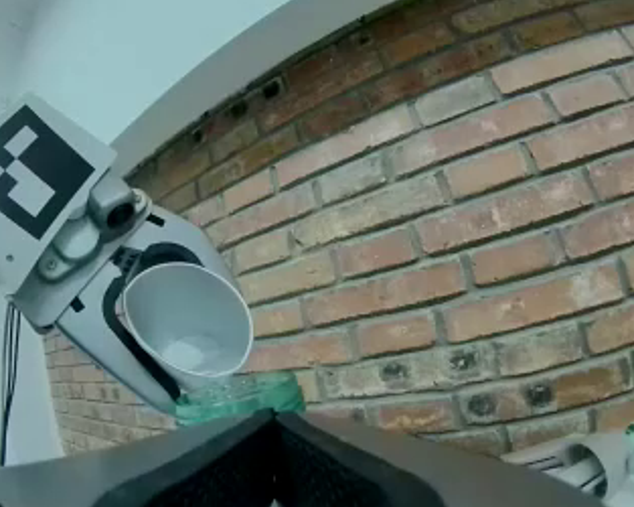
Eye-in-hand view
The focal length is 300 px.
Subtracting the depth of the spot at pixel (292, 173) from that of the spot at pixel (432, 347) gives -10.6 cm.
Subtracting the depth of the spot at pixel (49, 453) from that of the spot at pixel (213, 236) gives -23.7 cm.
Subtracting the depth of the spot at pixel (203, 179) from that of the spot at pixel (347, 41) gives -11.1 cm.
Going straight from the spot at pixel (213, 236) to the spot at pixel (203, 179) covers 12.4 cm.
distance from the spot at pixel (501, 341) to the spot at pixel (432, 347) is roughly 8.8 cm
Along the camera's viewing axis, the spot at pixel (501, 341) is 35.7 cm out.
